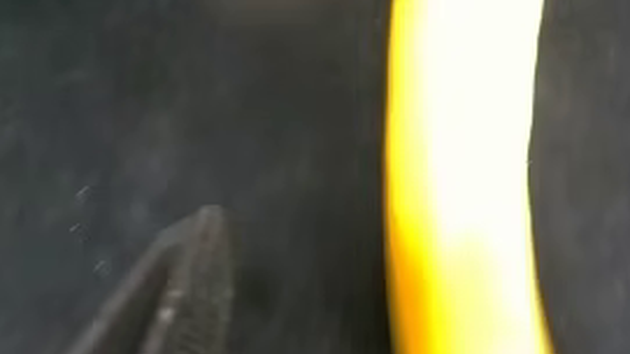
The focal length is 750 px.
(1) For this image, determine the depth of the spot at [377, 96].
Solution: About 20cm.
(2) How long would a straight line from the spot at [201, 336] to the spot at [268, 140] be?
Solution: Around 8cm.
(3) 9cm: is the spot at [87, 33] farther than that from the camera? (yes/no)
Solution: Yes
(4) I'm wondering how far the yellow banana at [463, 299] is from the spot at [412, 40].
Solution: I get 6cm.
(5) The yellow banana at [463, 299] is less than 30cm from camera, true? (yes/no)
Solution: Yes
